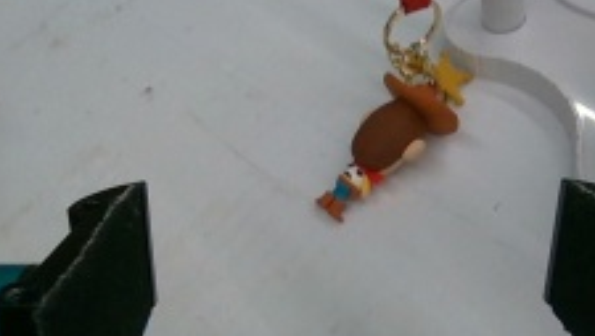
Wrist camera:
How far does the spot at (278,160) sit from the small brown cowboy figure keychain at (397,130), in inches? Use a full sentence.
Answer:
Measured in 3D, the distance from the small brown cowboy figure keychain at (397,130) to the spot at (278,160) is 2.6 in.
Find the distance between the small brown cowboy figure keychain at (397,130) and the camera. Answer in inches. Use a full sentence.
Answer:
The small brown cowboy figure keychain at (397,130) appears at a camera distance of 9.8 in.
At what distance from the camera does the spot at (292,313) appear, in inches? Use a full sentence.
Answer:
From where the picture was taken, the spot at (292,313) is about 9.3 in away.
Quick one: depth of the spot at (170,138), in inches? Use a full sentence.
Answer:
In this image, the depth of the spot at (170,138) is roughly 12.8 in.
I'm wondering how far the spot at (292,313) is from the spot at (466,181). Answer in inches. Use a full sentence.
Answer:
distance from the spot at (466,181) to the spot at (292,313) is roughly 3.7 in
